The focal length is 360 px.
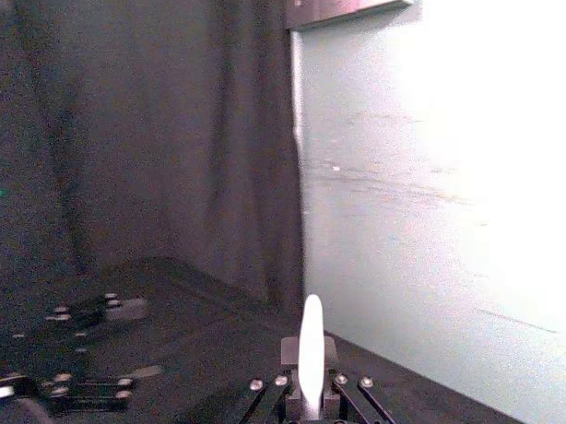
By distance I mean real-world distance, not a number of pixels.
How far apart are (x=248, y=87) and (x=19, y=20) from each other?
0.41 m

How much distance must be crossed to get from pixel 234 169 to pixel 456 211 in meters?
0.47

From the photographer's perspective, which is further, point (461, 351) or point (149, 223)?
point (149, 223)

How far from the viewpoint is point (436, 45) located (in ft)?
2.02

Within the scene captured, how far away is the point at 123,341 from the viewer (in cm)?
50.2

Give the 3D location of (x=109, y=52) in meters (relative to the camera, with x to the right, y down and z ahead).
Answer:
(-0.321, -0.296, 0.665)

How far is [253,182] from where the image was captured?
0.85 meters

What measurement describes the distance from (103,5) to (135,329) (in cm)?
56.4

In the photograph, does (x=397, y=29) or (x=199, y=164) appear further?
(x=199, y=164)

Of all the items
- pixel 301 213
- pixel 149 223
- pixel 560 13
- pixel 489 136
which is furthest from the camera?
pixel 301 213

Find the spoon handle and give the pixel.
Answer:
(311, 345)

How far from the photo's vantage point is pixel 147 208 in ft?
2.57

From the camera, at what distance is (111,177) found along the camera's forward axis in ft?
2.38

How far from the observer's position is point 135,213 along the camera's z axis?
2.528ft

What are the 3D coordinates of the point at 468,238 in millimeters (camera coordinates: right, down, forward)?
(331, 47, 644)

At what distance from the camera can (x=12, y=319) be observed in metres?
0.58

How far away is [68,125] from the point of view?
659mm

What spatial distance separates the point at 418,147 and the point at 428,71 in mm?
134
